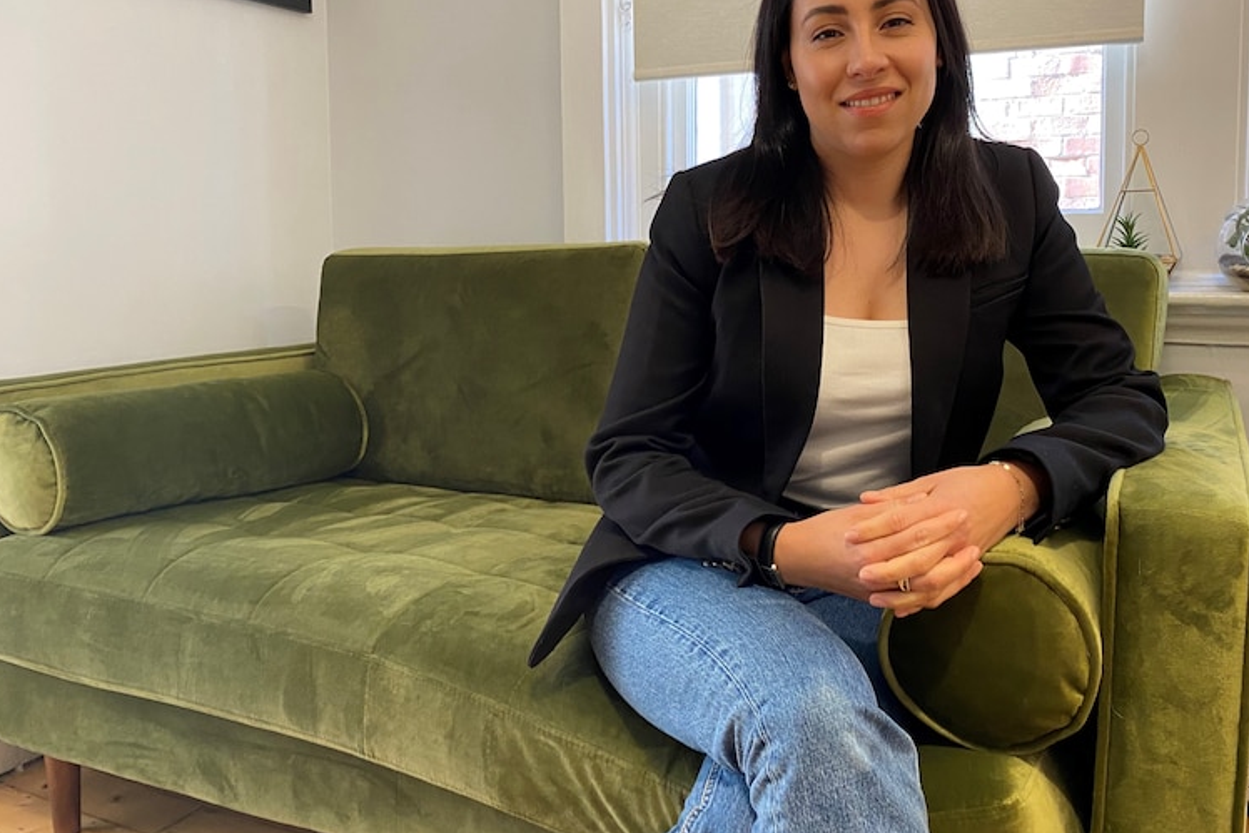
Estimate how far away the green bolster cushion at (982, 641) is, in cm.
90.9
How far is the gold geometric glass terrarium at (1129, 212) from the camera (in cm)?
188.0
